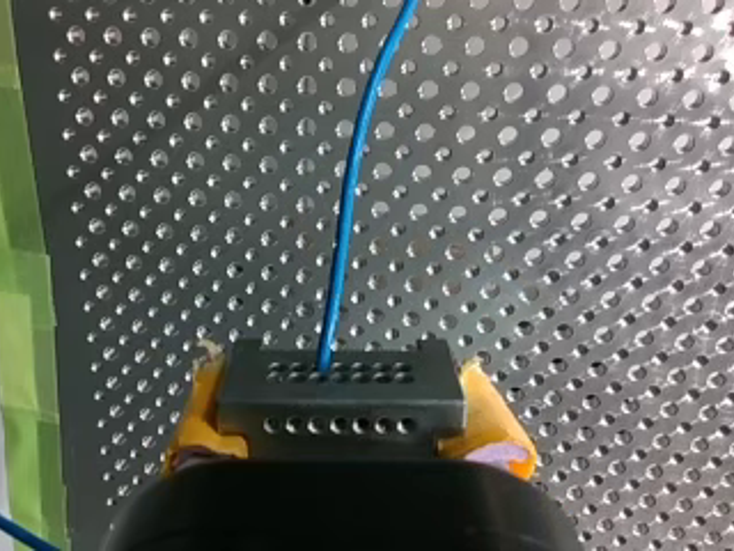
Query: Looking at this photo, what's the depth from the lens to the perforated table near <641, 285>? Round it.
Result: About 0.36 meters
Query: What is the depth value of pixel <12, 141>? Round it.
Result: About 0.37 meters
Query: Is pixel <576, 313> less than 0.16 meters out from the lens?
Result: No
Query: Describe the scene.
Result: A dark block with rows of holes sits in front of a shiny, dotted metal surface, with orange-yellow pieces on both sides of it. A blue cable runs from the block up to the top of the photo. Green tape lines the left edge, and a black rounded shape fills the bottom.
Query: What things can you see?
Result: A dark block with holes, blue cable, orange-yellow gripper-like pieces, green tape, a dotted metal surface and a black rounded object.
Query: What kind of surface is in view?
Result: A shiny metal sheet with many small round holes or bumps.
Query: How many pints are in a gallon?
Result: There are 8 pints in a gallon.
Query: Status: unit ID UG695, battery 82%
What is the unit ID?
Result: UG695
